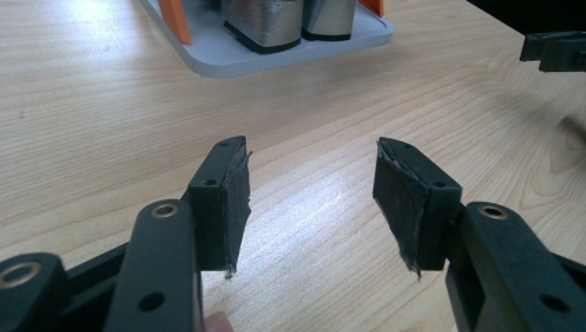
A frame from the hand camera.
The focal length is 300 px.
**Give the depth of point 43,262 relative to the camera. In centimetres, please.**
5.7

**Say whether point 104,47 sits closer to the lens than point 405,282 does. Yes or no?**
no

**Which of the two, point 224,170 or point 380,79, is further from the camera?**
point 380,79

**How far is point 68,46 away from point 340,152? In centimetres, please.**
20.7

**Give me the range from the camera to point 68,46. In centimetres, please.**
21.2

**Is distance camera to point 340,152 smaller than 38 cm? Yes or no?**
yes

